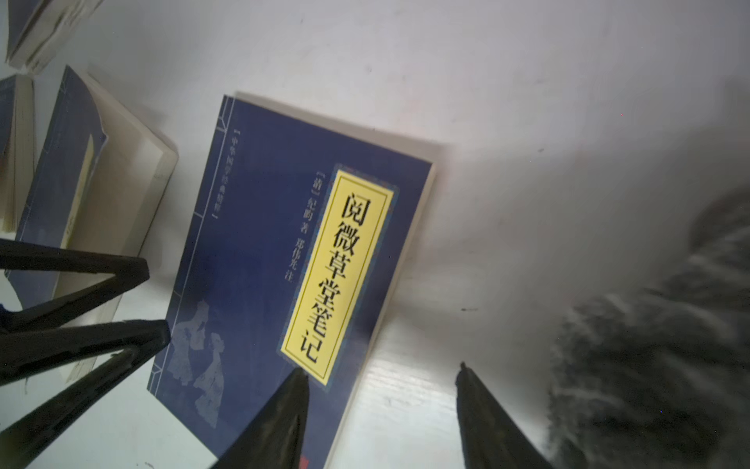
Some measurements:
Q: What's the left-right separation from the fingertips to the blue book at column 308, row 204, in m? A rough figure will do.
A: About 0.03 m to the left.
Q: how far left right up down to get on the cover at column 76, row 137
Answer in m. A rough figure will do.
A: Go 0.21 m to the left and 0.06 m up.
Q: what's the forward distance to the blue book at column 308, row 204 from the fingertips along the gripper's pointing direction
Answer in m. A rough figure will do.
A: Roughly 0.06 m ahead of the tips.
Q: For pointing straight at the blue book at column 308, row 204, is the needed shift up or down in the camera frame?
A: Shift up.
Q: How far forward must the end effector still travel before its fingertips come level with the cover at column 76, row 137, in m? A rough figure will do.
A: Something like 0.12 m.
